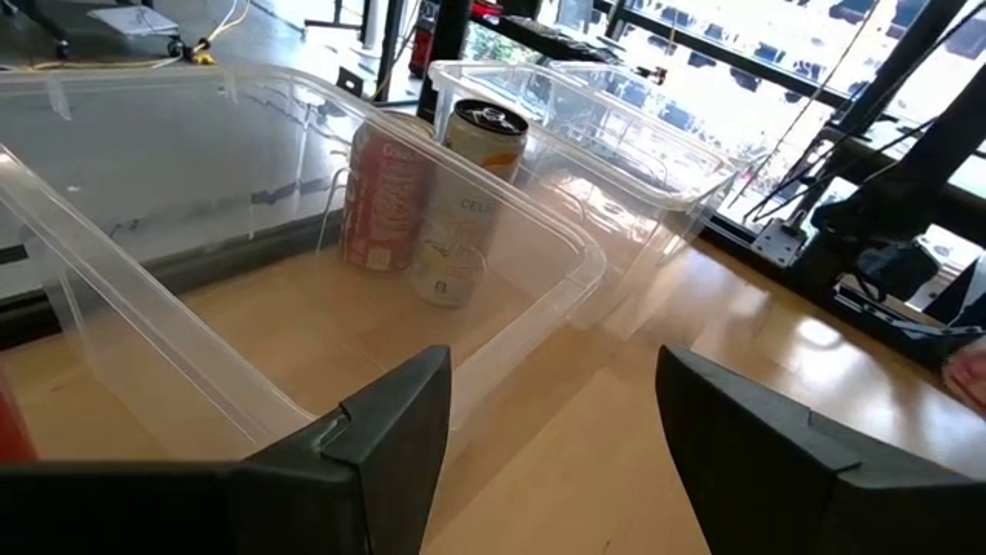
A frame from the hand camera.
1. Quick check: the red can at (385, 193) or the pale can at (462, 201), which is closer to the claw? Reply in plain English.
The closer one is the pale can.
